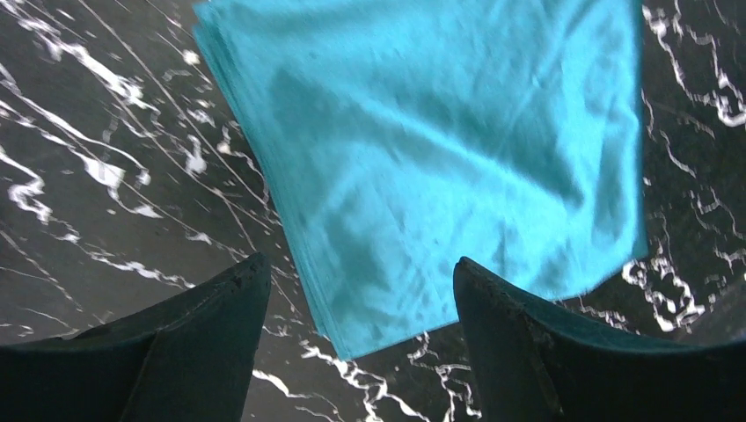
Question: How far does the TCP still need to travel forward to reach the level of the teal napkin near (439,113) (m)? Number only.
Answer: 0.111

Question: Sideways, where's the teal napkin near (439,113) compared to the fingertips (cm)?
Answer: 4.6 right

